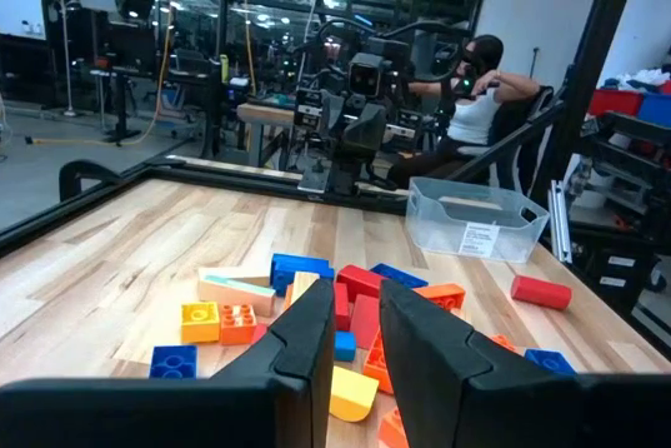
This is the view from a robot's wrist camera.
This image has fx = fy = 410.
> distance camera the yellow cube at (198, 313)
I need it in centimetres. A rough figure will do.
32 cm.
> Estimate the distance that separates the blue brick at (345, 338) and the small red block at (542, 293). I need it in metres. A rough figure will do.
0.23 m.
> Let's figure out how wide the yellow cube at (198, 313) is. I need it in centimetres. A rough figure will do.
3 cm.
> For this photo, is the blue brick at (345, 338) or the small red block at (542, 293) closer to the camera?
The blue brick.
